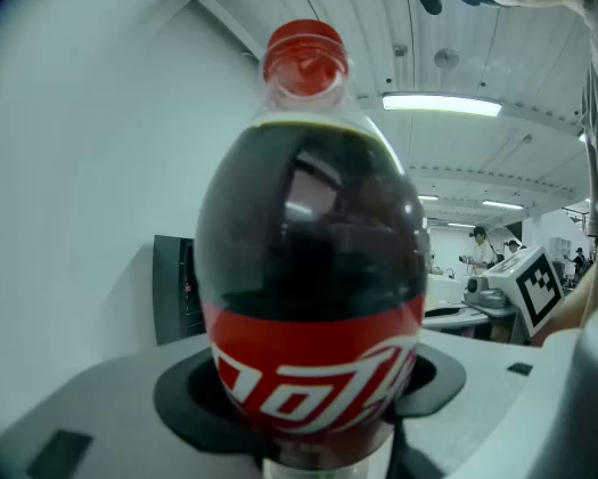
(1) what is distance between the drink at 309,298 and pixel 374,90
Solution: ~2.390 m
(2) what is distance between pixel 284,193 and pixel 399,149
Solution: ~3.287 m
(3) what is distance between pixel 238,103 and pixel 292,115
Solution: ~1.706 m
(4) what is distance between pixel 248,282 and pixel 180,163
Solution: ~1.247 m
(5) Is the drink at 309,298 out past 0.068 m from the camera? (yes/no)
Solution: no
(6) Is pixel 284,193 more than 0.1 m from where the picture was taken? (yes/no)
Solution: no
(7) Compare pixel 374,90 with pixel 180,163: which one is closer to the camera?
Solution: pixel 180,163
